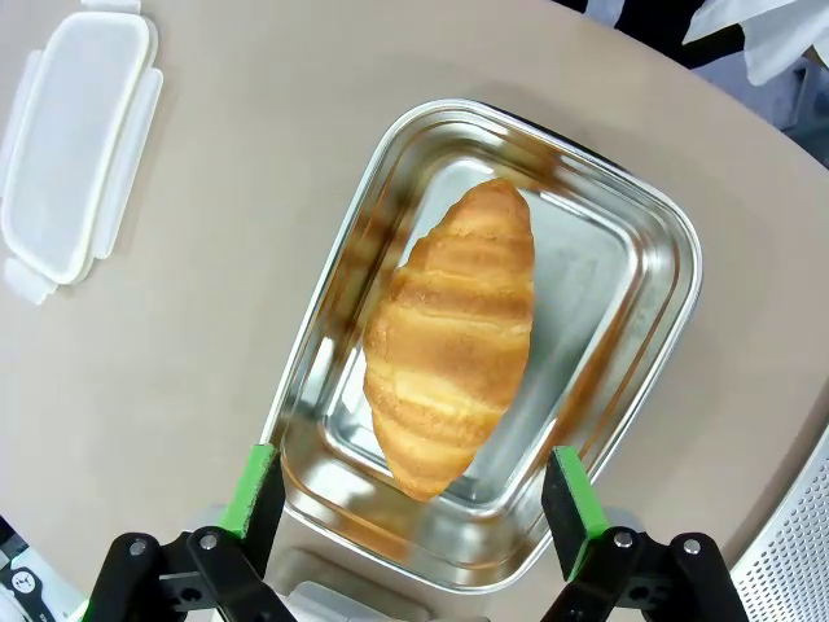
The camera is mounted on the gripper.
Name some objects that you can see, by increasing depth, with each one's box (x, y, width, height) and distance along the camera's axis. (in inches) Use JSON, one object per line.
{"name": "croissant", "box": [364, 179, 171, 321], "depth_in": 6.9}
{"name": "metal tray", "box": [262, 100, 439, 492], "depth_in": 7.8}
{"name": "white plastic lid", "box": [0, 12, 162, 290], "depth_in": 9.2}

